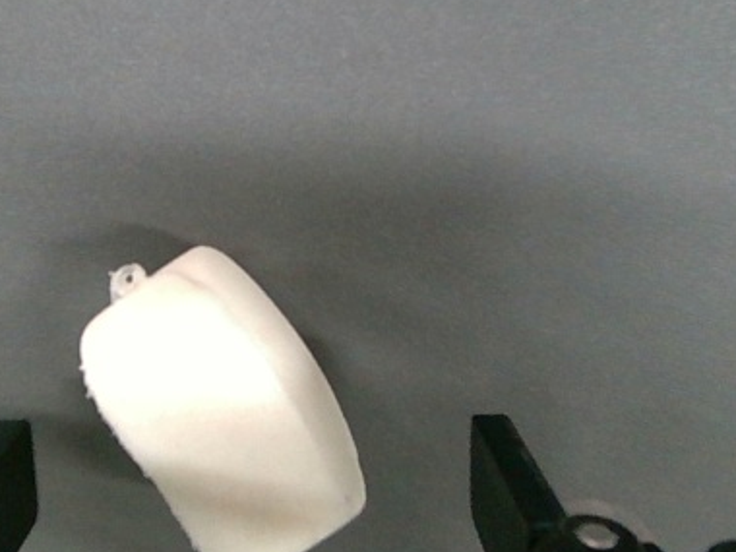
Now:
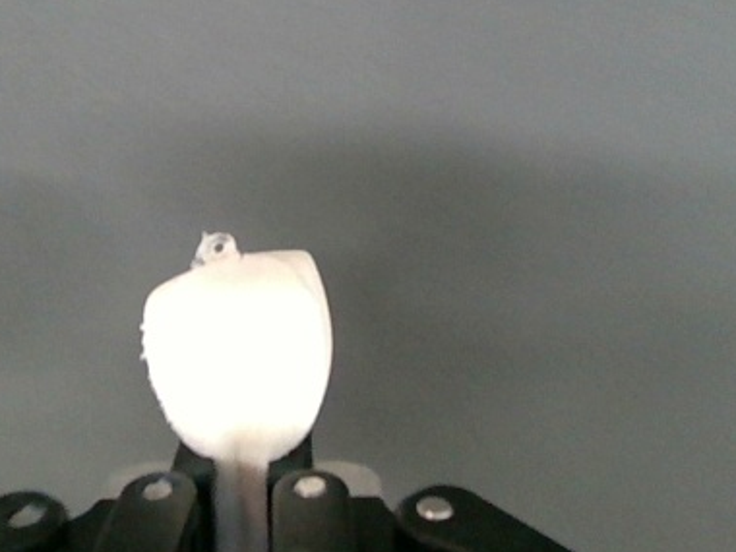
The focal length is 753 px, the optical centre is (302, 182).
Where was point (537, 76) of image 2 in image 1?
out of view
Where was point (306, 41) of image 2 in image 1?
[466, 110]
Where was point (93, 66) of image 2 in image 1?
[166, 124]
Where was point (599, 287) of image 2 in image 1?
out of view
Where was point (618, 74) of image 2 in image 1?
out of view
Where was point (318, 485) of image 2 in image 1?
on the gripper
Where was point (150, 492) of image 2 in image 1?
on the gripper
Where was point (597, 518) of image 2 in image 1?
out of view
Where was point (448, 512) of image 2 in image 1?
on the gripper
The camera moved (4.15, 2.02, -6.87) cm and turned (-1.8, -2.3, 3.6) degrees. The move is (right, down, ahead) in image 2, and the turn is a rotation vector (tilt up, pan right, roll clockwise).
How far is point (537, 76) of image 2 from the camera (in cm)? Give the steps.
Match in image 1: out of view, so can't triangulate
Depth ≈ 24.1 cm
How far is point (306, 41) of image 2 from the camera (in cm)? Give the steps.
Match in image 1: (466, 110)
Lens distortion: small
Without the rotation = (466, 110) rotated by (1.8, 2.3, -3.6) degrees = (493, 74)
Parallax in x = 493 - 306 = 187 px
Pixels from centre = 493 - 302 = 191 px
Depth = (focal length × move right - pixels from centre × move ahead) / parallax = (753 × 4.15 - 191 × (-6.87)) / 187 = (3124.95 - (-1312.17)) / 187 = 4437.12 / 187 = 23.7 cm
